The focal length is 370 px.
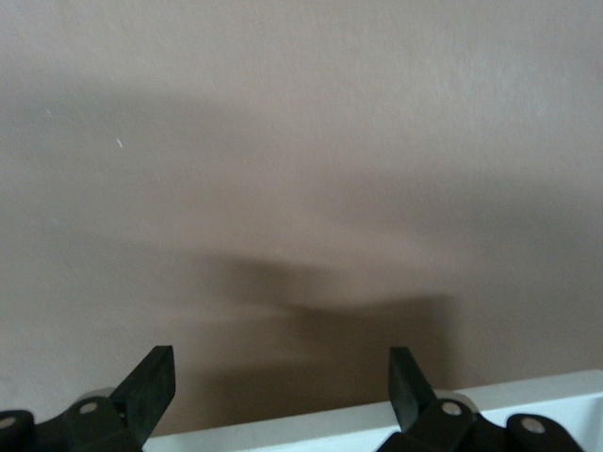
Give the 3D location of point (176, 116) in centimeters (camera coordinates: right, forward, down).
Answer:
(-6.4, 18.3, -5.7)

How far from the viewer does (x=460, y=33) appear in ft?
0.572

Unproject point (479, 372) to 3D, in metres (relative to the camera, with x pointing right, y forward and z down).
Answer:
(0.118, 0.245, 0.096)

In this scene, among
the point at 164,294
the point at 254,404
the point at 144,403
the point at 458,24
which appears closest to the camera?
the point at 144,403

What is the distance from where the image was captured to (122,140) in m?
0.186

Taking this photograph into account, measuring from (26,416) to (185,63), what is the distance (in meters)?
0.153

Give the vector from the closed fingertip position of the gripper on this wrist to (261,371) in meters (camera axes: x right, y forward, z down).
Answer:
(-0.018, 0.073, 0.030)

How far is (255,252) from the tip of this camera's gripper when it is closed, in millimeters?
69

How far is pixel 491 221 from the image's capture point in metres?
0.208

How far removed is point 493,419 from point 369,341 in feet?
0.277

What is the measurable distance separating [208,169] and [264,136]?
3.5 cm

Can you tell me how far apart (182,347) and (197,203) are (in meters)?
0.095

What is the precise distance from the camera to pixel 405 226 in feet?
0.680

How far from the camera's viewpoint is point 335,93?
182 millimetres

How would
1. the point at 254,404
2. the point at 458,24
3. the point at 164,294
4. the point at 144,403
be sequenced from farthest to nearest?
the point at 254,404 > the point at 164,294 > the point at 458,24 > the point at 144,403

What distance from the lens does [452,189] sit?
0.658 ft

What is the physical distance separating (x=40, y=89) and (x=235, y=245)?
122 mm

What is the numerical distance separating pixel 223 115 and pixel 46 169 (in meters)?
0.098

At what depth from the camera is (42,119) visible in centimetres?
18.1

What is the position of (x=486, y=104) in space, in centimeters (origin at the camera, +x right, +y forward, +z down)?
(9.3, 18.6, -6.5)

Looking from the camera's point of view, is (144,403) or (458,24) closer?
(144,403)

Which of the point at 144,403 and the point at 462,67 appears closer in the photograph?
the point at 144,403

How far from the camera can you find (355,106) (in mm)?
184

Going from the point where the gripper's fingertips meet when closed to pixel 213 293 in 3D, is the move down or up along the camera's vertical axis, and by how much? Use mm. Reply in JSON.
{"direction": "up", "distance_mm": 25}

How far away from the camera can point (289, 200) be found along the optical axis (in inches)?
7.86

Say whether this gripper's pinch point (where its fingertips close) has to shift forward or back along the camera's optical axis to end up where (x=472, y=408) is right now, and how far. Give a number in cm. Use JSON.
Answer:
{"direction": "back", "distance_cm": 5.8}

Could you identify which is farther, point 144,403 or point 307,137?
point 307,137
